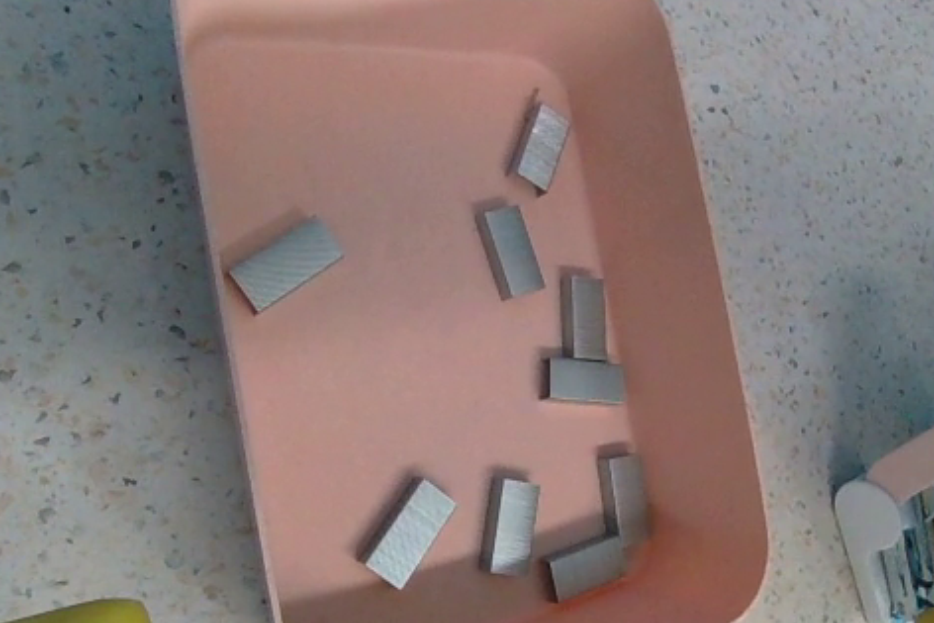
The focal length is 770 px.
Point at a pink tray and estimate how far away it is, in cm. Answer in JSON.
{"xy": [369, 54], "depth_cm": 21.2}
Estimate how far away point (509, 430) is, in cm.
22.0
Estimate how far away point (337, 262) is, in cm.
20.1
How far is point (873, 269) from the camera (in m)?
0.317
